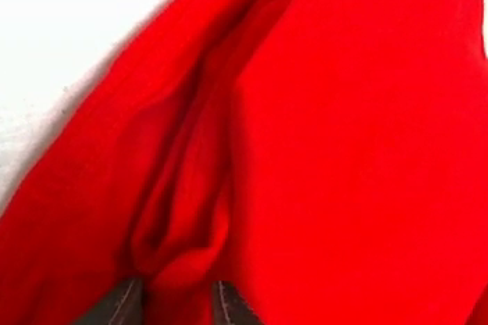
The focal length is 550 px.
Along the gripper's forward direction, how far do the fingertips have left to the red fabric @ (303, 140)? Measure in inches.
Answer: 1.3 in.
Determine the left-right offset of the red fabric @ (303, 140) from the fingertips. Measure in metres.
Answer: 0.035 m right.
